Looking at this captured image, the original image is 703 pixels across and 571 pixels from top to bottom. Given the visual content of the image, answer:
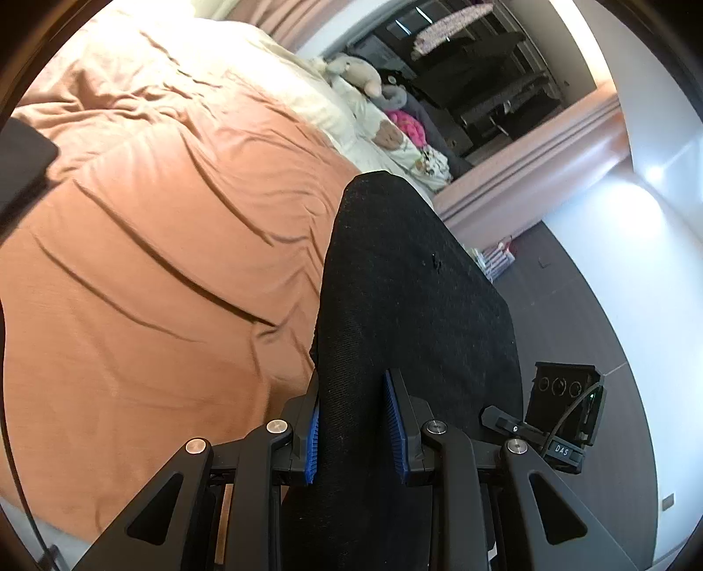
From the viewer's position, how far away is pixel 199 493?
0.153ft

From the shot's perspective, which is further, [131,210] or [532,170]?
[532,170]

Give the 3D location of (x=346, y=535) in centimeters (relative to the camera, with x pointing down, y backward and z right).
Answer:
(8.7, -7.6, -0.2)

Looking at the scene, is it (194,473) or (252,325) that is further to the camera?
(252,325)

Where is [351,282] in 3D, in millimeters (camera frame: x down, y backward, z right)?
(-10, -112, 0)

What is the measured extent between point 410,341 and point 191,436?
204mm

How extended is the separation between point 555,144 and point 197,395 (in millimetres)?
2136

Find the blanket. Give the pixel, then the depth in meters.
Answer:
(154, 272), 0.236 meters

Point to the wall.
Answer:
(659,145)

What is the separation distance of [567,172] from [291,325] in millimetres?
2196

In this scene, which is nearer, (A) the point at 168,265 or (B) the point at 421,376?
(B) the point at 421,376

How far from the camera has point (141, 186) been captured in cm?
26.2

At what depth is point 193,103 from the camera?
0.37 m

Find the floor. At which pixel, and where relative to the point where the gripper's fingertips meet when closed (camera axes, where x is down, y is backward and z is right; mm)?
(584, 316), offset (39, -1264, 1631)

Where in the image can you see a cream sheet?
[280, 74]

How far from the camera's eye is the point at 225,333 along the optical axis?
10.69 inches

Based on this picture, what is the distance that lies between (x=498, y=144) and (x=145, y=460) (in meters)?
2.91

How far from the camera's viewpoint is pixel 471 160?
2.20 meters

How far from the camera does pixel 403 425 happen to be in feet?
0.26

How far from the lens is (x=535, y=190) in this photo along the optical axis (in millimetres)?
1504

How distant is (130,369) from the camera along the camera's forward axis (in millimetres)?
176
